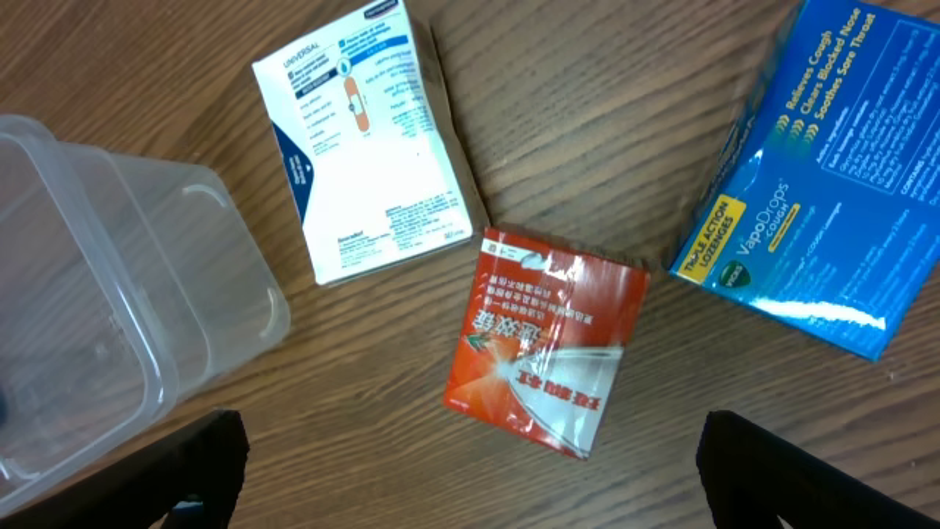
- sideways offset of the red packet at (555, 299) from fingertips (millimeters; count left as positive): -37
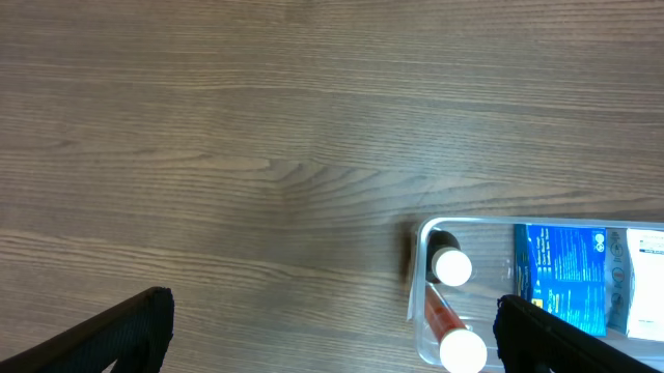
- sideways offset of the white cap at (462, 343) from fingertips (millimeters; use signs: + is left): -96
